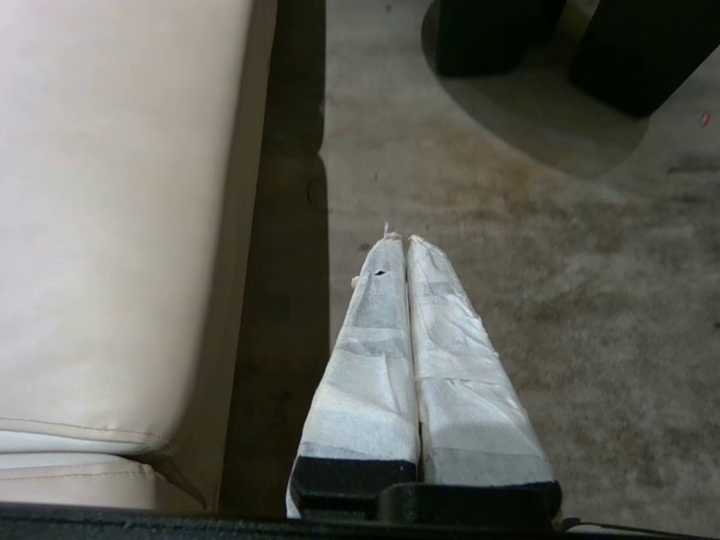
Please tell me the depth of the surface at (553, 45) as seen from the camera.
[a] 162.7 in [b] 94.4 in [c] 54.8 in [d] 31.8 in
c

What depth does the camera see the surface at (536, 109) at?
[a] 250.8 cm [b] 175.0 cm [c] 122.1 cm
c

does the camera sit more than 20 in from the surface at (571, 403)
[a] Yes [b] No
a

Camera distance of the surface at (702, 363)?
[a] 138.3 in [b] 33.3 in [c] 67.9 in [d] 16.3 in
b

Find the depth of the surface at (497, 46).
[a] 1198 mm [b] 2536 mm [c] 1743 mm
a

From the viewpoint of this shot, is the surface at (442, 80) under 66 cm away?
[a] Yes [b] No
b

